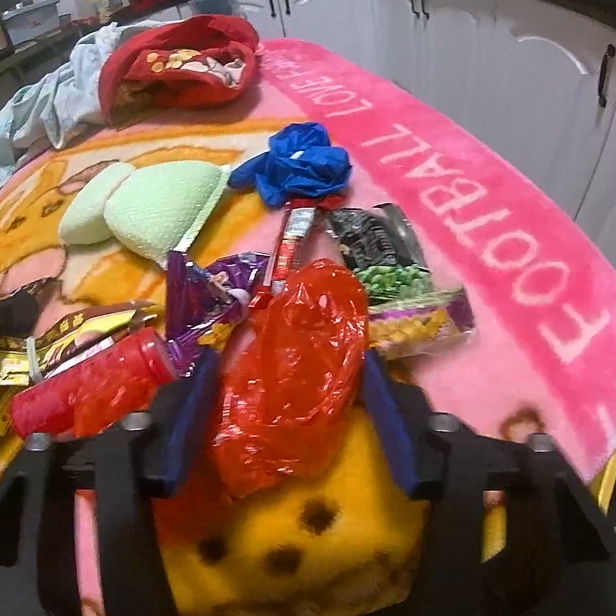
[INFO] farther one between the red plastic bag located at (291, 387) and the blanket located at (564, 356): the blanket
